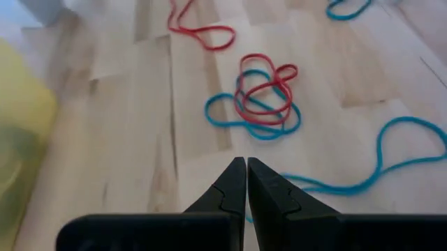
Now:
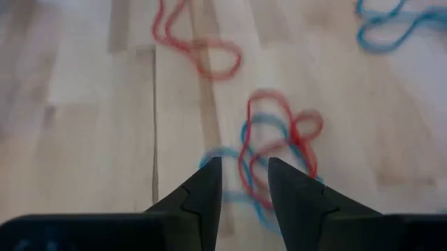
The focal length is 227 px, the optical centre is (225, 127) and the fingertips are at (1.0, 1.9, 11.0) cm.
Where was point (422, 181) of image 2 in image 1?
[376, 101]
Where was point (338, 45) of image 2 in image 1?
[311, 20]
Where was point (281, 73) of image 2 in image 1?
[266, 42]
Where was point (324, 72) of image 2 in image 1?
[300, 38]
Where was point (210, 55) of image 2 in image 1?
[212, 35]
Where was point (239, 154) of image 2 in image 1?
[234, 96]
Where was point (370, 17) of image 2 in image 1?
out of view
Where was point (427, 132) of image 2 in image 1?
[381, 70]
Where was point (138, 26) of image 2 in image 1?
[156, 23]
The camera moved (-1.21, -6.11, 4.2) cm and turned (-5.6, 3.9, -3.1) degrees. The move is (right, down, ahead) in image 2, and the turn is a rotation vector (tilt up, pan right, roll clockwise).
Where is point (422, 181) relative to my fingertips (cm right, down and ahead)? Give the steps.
Match in image 1: (376, 101)
Lens distortion: small
Corrected for the turn = (376, 101) rotated by (5.6, -3.9, 3.1) degrees = (358, 87)
Disparity in y = 87 − 181 = -94 px
Pixels from centre = 87 − 127 = -40 px
Depth = (focal length × move down − pixels from centre × move ahead) ÷ disparity = (227 × (-6.11) − (-40) × 4.2) ÷ (-94) = (-1386.97 − (-168)) ÷ (-94) = -1218.97 ÷ (-94) = 13.0 cm
Right of the camera ≈ 11.5 cm
Down from the camera ≈ 3.1 cm
From the fingertips = (right, down, depth) − fingertips = (11.5, 3.1, 13.0) − (1.0, 1.9, 11.0) = (10.5, 1.2, 2.0) cm
Between the fingers? no
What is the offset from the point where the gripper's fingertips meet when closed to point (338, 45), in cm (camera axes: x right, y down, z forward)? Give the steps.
Match in image 1: (311, 20)
Lens distortion: small
Corrected for the turn = (311, 20) rotated by (5.6, -3.9, 3.1) degrees = (304, -1)
Disparity in y = -1 − 45 = -46 px
Pixels from centre = -1 − 127 = -128 px
Depth = (focal length × move down − pixels from centre × move ahead) ÷ disparity = (227 × (-6.11) − (-128) × 4.2) ÷ (-46) = (-1386.97 − (-537.6)) ÷ (-46) = -849.37 ÷ (-46) = 18.5 cm
Right of the camera = (x − centre x) × depth ÷ focal length = (338 − 225) × 18.5 ÷ 227 = 9.2 cm
Down from the camera = (y − centre y) × depth ÷ focal length = (45 − 127) × 18.5 ÷ 227 = -6.7 cm
From the fingertips = (right, down, depth) − fingertips = (9.2, -6.7, 18.5) − (1.0, 1.9, 11.0) = (8.2, -8.6, 7.5) cm
Between the fingers? no
